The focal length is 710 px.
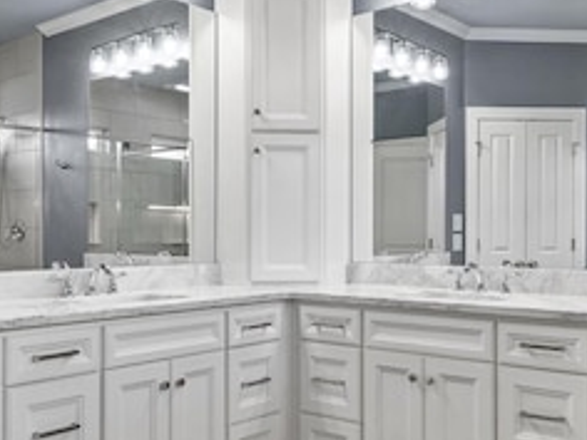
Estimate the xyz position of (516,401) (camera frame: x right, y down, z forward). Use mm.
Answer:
(747, 608, 2352)

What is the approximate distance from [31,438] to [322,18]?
7.39 ft

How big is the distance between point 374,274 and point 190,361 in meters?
1.16

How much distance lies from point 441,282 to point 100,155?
1.60 meters

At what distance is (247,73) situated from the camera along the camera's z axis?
3.40m

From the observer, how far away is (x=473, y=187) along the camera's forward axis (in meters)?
3.10

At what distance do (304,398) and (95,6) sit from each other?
1.88 metres

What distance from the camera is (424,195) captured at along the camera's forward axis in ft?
10.8

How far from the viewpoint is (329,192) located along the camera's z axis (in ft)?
11.2

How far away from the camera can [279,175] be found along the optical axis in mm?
3411

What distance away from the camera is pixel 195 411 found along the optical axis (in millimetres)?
2639

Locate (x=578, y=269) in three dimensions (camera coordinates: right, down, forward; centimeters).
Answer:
(113, 20, 279)

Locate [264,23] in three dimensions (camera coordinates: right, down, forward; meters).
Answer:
(-0.13, -0.94, 3.42)

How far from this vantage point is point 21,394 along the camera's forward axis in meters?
2.10

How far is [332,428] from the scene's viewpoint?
289cm

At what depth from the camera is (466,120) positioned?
3.14 meters

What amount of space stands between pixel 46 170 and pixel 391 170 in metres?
1.56
